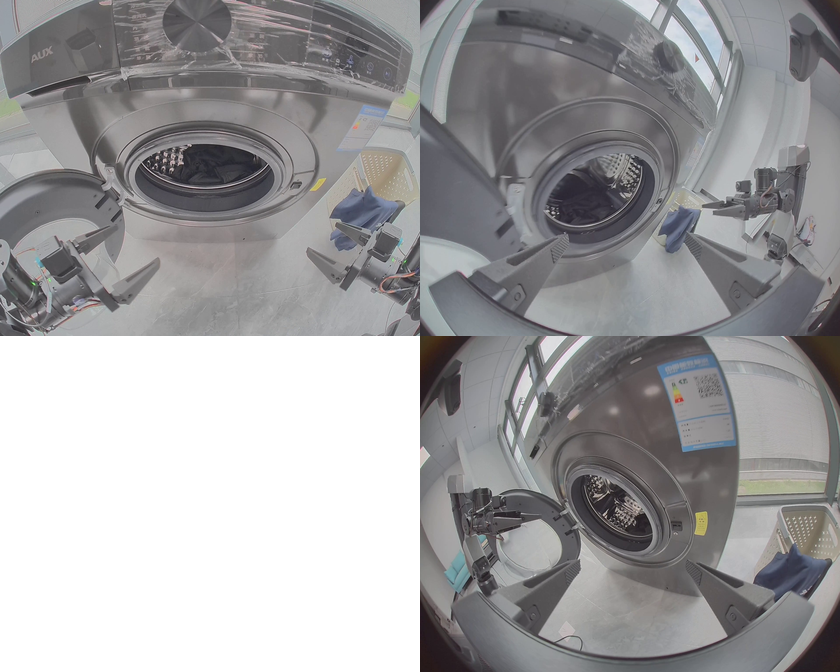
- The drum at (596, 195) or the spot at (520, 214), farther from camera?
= drum at (596, 195)
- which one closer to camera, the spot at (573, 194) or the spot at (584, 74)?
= spot at (584, 74)
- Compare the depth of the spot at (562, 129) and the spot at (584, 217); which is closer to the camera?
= spot at (562, 129)
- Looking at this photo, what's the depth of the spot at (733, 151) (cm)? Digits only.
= 173.8
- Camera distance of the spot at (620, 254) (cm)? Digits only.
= 44.9
